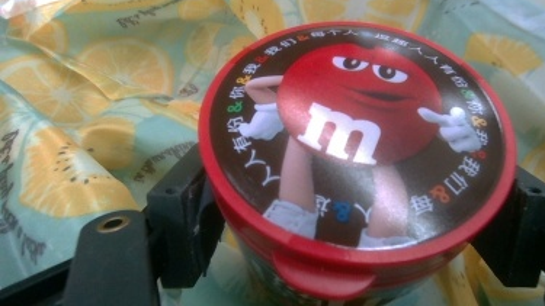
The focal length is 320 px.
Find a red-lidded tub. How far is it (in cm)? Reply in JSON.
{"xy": [358, 145], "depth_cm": 6.3}
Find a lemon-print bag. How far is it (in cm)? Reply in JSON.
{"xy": [118, 48], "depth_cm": 16.7}
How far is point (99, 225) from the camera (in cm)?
6.2
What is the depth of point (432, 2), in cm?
10.5
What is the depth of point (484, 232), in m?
0.080
